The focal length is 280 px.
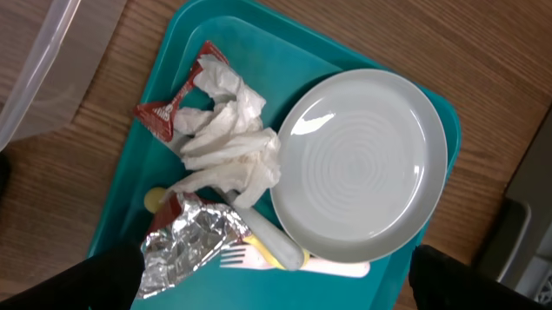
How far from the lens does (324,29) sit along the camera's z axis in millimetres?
259

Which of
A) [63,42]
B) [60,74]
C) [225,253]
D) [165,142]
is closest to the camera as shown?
[63,42]

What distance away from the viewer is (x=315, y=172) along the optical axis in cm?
27.1

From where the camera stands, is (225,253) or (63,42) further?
(225,253)

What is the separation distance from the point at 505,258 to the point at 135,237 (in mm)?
390

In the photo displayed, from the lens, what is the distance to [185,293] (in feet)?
0.863

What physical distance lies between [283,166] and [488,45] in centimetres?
26.2

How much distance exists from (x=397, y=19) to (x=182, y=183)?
0.825 feet

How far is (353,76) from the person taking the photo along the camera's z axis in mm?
253

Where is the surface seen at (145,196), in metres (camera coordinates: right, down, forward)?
(-0.110, 0.035, 0.238)

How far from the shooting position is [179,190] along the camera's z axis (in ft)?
0.638

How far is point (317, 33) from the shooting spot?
24.1 centimetres

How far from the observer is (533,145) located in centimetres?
33.6

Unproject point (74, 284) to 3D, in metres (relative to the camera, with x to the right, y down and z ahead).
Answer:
(-0.047, 0.030, 0.065)

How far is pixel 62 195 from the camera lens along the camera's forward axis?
0.230 m

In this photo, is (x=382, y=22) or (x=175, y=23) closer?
(x=175, y=23)

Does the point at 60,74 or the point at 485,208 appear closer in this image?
the point at 60,74

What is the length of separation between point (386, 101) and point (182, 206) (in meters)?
0.209

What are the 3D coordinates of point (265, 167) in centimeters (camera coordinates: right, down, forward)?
(-0.8, 0.9, 21.7)

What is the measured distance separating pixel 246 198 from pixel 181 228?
5.3cm

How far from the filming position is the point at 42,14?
0.208m

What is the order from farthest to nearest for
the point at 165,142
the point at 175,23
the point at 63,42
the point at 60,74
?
the point at 165,142, the point at 175,23, the point at 60,74, the point at 63,42

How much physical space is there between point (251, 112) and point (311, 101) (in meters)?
0.070
